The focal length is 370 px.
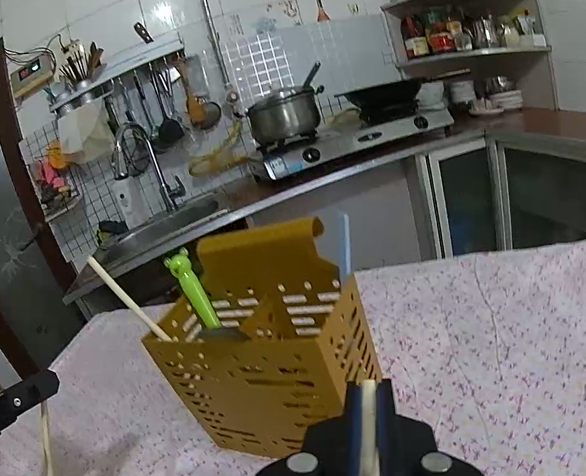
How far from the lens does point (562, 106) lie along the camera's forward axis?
131.7 cm

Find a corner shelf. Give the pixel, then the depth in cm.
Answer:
(474, 35), 136.6 cm

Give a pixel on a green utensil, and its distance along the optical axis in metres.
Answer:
(194, 289), 0.303 metres

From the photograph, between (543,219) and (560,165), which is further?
(543,219)

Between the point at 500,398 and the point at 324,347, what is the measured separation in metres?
0.163

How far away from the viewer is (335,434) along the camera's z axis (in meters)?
0.088

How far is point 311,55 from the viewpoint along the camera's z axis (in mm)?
1539

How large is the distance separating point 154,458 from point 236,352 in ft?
0.649

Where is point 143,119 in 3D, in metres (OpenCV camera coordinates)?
(-0.615, -0.487, 1.365)

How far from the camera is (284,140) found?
126.6 centimetres

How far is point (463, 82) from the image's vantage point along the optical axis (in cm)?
159.2

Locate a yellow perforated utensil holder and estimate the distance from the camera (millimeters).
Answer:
[268,374], 214 millimeters

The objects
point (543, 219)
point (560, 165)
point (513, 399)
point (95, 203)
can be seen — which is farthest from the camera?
point (95, 203)

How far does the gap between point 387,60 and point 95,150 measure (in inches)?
53.55

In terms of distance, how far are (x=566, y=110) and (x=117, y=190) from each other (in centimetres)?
197.3

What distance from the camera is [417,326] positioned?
0.357 meters

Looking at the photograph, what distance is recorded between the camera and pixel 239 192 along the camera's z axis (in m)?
1.273

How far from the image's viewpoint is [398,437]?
0.269 ft

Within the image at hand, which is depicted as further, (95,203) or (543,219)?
(95,203)

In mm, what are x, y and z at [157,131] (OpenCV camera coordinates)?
(-529, -413, 1322)
